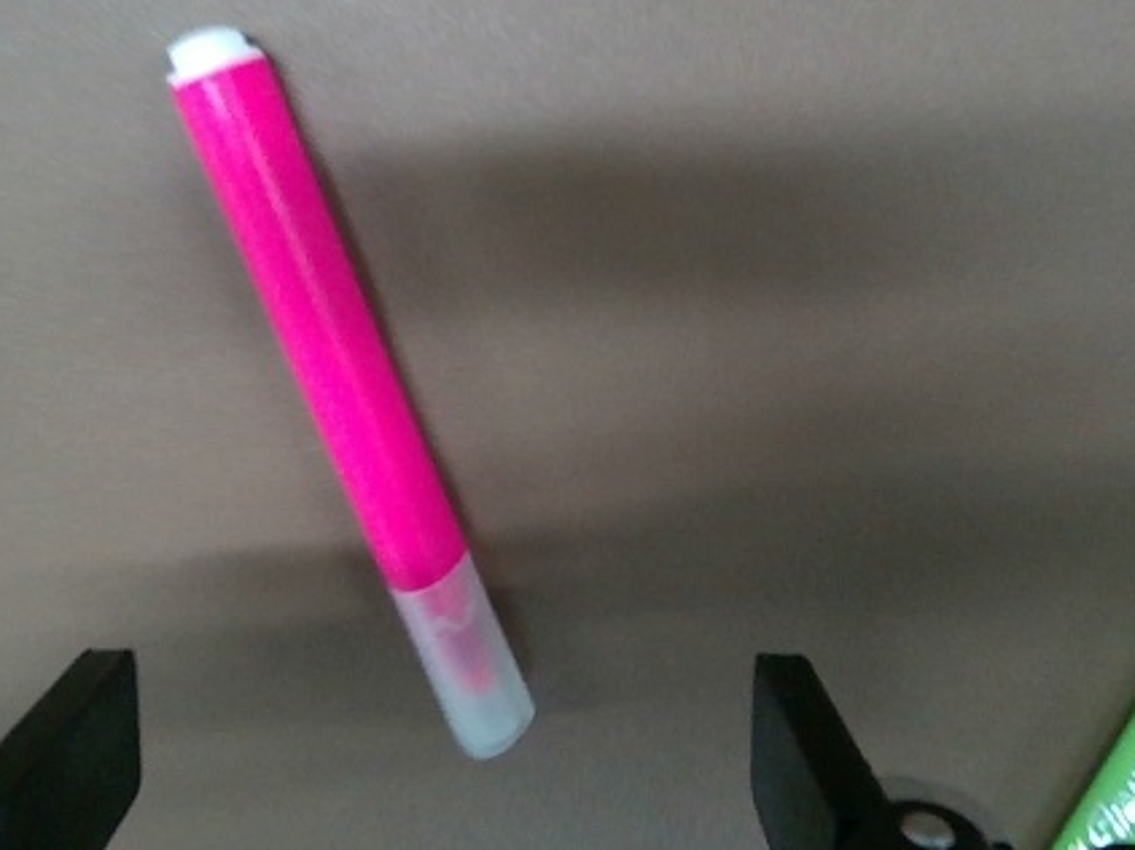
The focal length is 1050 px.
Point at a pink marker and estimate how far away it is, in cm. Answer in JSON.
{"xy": [227, 90], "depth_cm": 16.0}
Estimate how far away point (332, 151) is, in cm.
16.8
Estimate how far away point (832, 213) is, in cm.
17.0
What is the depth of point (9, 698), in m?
0.194
